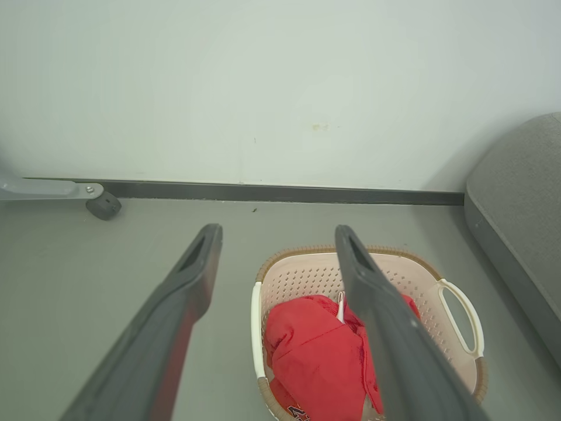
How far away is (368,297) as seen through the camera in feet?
0.27

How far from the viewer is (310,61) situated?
0.48 meters

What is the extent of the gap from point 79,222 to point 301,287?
1.571ft

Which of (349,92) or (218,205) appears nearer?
(349,92)

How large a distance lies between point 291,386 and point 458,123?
23.50 inches

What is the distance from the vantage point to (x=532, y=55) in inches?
19.81

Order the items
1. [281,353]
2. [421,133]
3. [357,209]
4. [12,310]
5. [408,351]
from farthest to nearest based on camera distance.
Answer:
[357,209] > [421,133] > [12,310] > [281,353] > [408,351]

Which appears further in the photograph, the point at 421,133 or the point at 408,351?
the point at 421,133

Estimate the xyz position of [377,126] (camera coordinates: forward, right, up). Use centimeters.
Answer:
(58.2, 19.8, 17.0)

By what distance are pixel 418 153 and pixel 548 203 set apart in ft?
0.82

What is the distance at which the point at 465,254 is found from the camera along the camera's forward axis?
66.0 centimetres

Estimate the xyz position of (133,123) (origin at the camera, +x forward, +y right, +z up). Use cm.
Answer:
(51.8, -27.2, 16.2)

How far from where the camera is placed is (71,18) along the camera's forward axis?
0.40 meters

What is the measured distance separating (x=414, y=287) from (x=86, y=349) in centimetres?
53.7

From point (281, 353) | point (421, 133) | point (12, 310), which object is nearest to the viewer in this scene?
point (281, 353)

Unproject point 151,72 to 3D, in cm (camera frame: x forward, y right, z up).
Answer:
(46.3, -21.3, 22.7)

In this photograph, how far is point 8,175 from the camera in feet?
1.66

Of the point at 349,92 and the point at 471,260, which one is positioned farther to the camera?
the point at 471,260

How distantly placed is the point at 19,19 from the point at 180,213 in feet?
1.33

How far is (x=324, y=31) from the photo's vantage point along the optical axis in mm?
450

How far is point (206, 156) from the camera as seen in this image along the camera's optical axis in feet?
1.93

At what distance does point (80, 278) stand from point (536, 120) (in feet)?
3.00

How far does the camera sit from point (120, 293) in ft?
1.58
